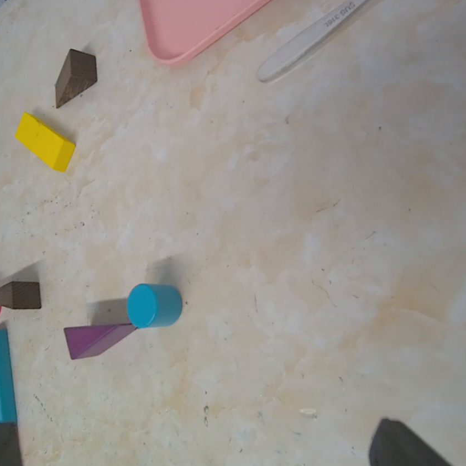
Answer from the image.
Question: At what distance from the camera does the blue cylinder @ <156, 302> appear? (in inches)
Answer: 10.0 inches

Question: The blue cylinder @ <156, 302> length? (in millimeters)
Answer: 39 millimeters

